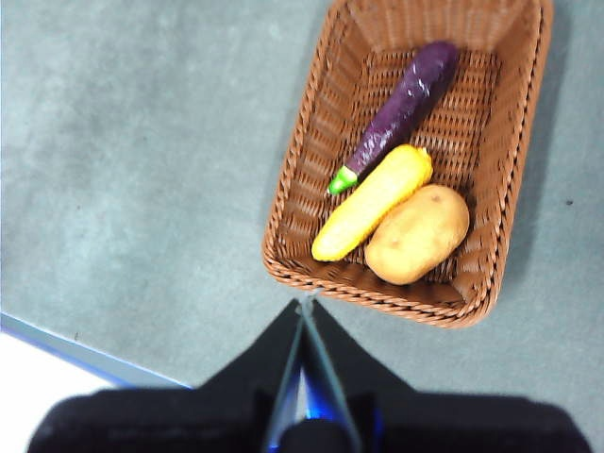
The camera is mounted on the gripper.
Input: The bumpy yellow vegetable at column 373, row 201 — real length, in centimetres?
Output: 13.3 centimetres
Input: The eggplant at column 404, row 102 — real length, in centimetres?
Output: 14.6 centimetres
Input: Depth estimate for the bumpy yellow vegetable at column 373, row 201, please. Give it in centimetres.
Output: 36.1 centimetres
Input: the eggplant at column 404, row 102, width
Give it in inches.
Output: 1.4 inches
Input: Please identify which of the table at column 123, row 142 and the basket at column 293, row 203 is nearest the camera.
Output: the basket
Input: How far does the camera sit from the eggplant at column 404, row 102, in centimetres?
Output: 37.6 centimetres
